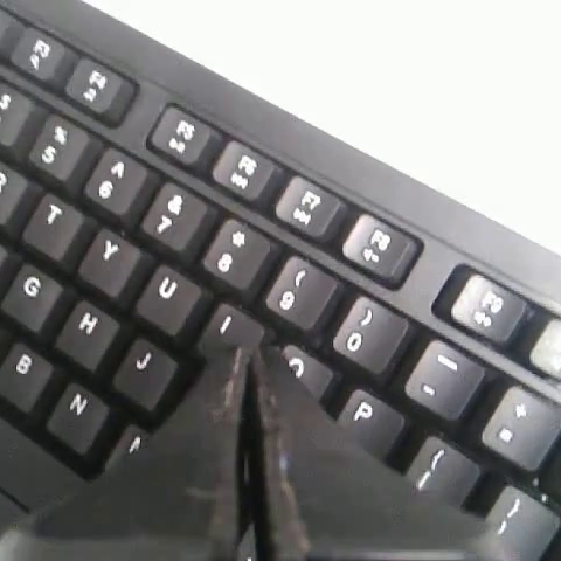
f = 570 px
lateral correction for the keyboard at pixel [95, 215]: left
the keyboard along-axis offset from the gripper tips: 0.052 meters
